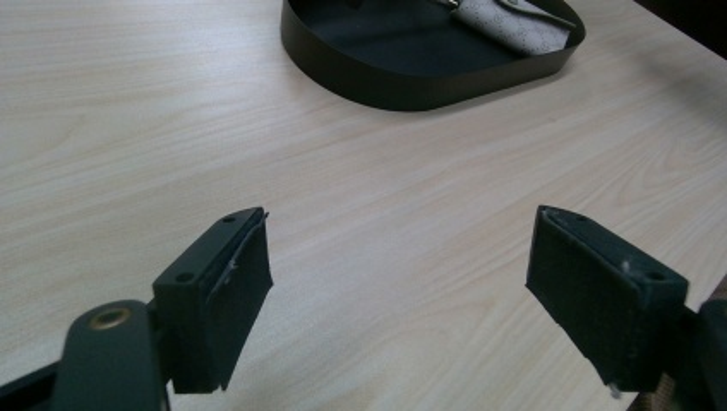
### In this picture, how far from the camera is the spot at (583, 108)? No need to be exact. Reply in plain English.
From the lens, the spot at (583, 108) is about 32cm away.

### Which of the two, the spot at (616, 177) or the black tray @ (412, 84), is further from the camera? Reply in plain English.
In this photo, of the spot at (616, 177) and the black tray @ (412, 84), the more distant one is the spot at (616, 177).

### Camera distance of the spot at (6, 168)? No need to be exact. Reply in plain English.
Looking through the camera, the spot at (6, 168) is about 16cm away.

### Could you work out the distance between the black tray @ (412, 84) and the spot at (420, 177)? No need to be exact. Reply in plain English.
The spot at (420, 177) lies at a distance from the black tray @ (412, 84) of about 6cm.

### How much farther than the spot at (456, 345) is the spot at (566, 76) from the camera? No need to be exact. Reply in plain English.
Depth-wise, the spot at (566, 76) exceeds the spot at (456, 345) by 18cm.

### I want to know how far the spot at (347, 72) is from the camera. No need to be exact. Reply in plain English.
The estimated depth of the spot at (347, 72) from the camera is 23cm.

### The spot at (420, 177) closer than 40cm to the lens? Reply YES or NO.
YES

